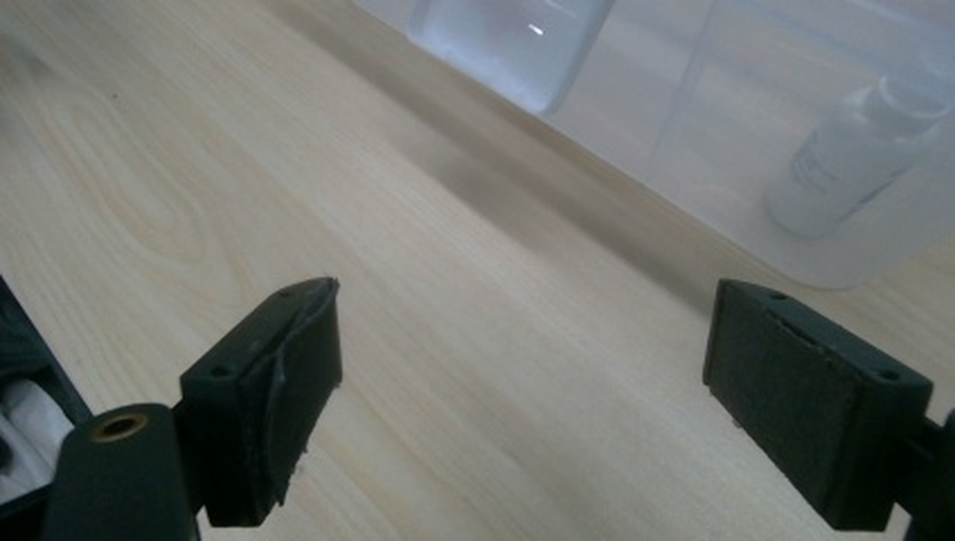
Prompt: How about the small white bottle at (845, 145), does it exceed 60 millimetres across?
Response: No.

